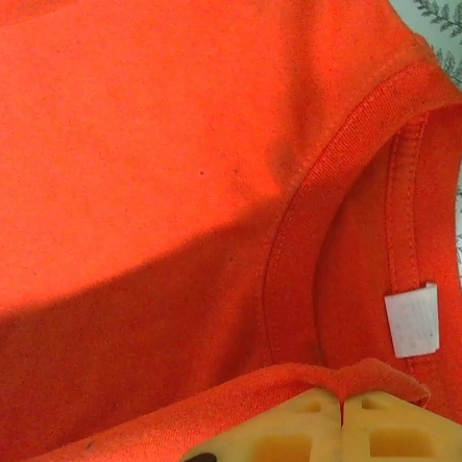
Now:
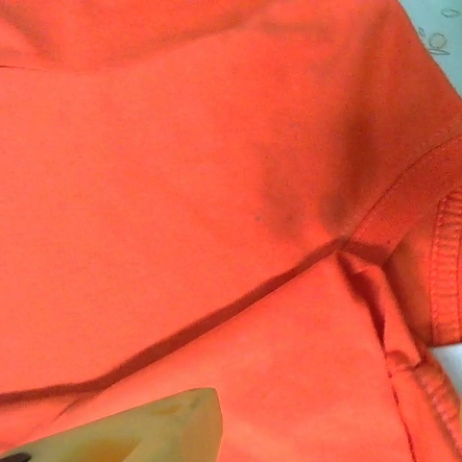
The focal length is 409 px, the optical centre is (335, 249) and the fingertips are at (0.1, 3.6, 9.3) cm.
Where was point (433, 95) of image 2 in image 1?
[377, 25]
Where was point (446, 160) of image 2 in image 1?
[395, 94]
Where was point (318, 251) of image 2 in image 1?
[267, 202]
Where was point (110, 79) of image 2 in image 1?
[30, 30]
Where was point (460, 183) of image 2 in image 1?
[411, 119]
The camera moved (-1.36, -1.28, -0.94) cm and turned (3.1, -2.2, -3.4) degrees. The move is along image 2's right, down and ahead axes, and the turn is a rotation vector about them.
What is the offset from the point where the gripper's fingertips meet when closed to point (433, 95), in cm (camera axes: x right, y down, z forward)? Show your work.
Same point in image 1: (377, 25)
Lens distortion: small
Without the rotation = (377, 25) rotated by (-3.1, 2.2, 3.4) degrees = (404, 55)
Parallax in y = 55 - 95 = -40 px
Pixels from centre = 55 - 249 = -194 px
Depth = (focal length * move down - pixels from centre * move ahead) / parallax = (409 * (-1.28) - (-194) * (-0.94)) / (-40) = (-523.52 - 182.36) / (-40) = -705.88 / (-40) = 17.6 cm
Right of the camera = (x - centre x) * depth / focal length = (433 - 335) * 17.6 / 409 = 4.2 cm
Down from the camera = (y - centre y) * depth / focal length = (95 - 249) * 17.6 / 409 = -6.6 cm
From the fingertips = (right, down, depth) - fingertips = (4.2, -6.6, 17.6) - (0.1, 3.6, 9.3) = (4.1, -10.2, 8.3) cm
Is that point where the fingertips would close? no
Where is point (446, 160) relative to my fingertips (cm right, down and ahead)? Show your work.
Same point in image 1: (395, 94)
Lens distortion: small
Without the rotation = (395, 94) rotated by (-3.1, 2.2, 3.4) degrees = (418, 122)
Parallax in y = 122 - 160 = -38 px
Pixels from centre = 122 - 249 = -127 px
Depth = (focal length * move down - pixels from centre * move ahead) / parallax = (409 * (-1.28) - (-127) * (-0.94)) / (-38) = (-523.52 - 119.38) / (-38) = -642.9 / (-38) = 16.9 cm
Right of the camera = (x - centre x) * depth / focal length = (446 - 335) * 16.9 / 409 = 4.6 cm
Down from the camera = (y - centre y) * depth / focal length = (160 - 249) * 16.9 / 409 = -3.7 cm
From the fingertips = (right, down, depth) - fingertips = (4.6, -3.7, 16.9) - (0.1, 3.6, 9.3) = (4.5, -7.3, 7.6) cm
Is that point where the fingertips would close? no
